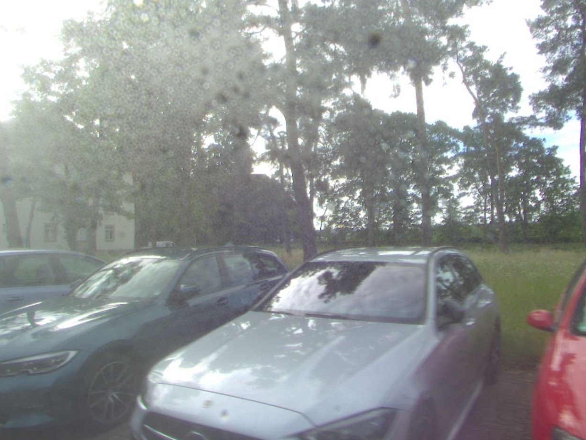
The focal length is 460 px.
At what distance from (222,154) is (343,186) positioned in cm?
3433

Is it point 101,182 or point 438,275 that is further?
point 101,182

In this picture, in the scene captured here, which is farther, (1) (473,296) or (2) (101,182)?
(2) (101,182)

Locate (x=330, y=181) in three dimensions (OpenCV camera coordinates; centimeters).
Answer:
(110, -111, 1391)

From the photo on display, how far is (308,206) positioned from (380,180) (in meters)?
37.8

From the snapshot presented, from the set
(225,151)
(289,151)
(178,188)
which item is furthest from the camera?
(178,188)

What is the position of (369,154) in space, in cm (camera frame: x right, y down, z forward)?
(213, -173, 1294)

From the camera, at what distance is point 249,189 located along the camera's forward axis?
32.3 feet

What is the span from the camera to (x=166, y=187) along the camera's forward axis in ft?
82.6

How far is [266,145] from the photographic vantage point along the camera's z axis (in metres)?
10.2

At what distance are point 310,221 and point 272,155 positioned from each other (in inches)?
202

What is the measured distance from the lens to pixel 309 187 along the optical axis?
13.9 metres

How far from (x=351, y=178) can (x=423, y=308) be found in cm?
5346

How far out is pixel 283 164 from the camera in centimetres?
1009

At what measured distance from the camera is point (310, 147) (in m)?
11.8

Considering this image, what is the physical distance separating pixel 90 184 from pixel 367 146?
24.3m

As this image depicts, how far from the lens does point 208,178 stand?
23.7 meters

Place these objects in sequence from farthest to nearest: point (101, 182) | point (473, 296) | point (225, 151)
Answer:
point (101, 182) → point (225, 151) → point (473, 296)

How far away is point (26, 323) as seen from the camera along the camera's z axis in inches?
153

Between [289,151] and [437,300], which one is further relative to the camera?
[289,151]

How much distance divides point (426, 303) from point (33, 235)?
59928mm

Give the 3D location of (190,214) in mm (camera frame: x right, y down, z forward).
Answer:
(-5506, -291, 24959)

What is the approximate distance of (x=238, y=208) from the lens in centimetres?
1010
